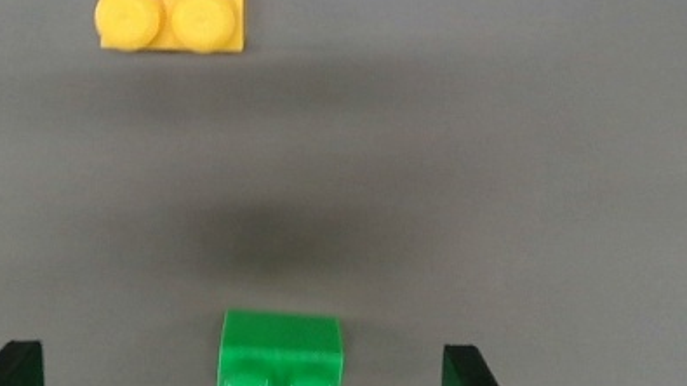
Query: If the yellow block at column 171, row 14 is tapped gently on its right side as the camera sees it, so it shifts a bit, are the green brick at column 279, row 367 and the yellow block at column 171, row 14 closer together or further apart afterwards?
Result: Further apart
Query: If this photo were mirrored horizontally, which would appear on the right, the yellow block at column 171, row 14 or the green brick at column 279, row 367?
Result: The yellow block
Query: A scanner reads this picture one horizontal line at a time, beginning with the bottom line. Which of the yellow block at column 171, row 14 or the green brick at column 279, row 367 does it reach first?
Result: The green brick
